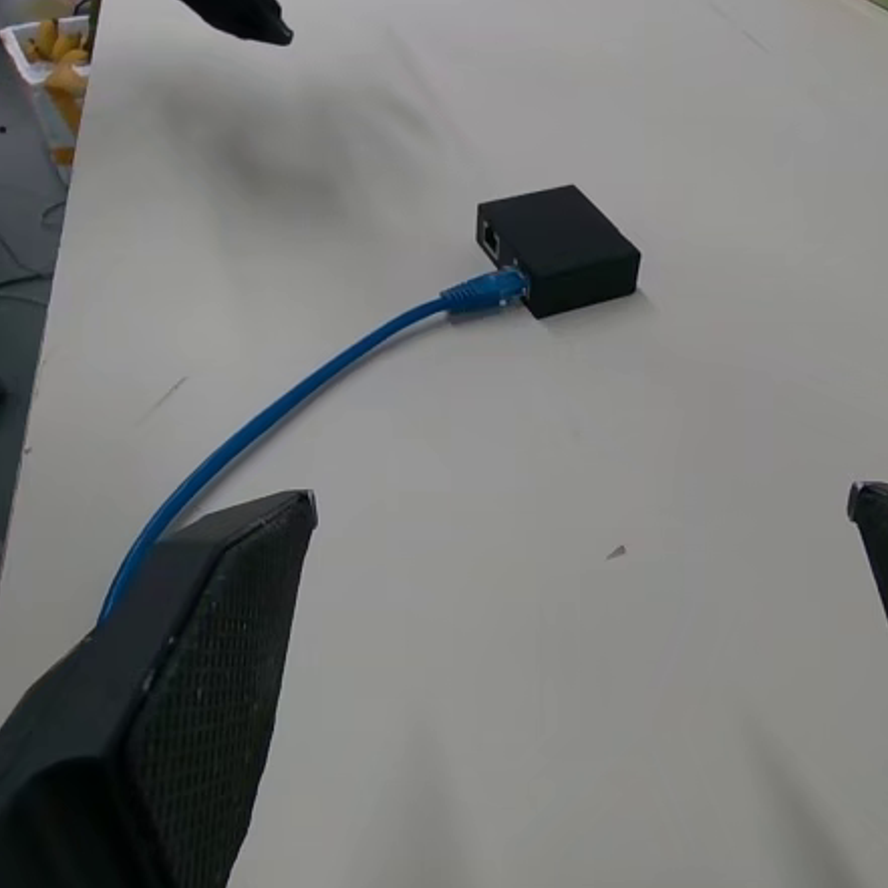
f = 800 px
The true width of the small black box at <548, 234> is 4.9 cm.
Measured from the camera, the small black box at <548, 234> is 29.8 cm away.
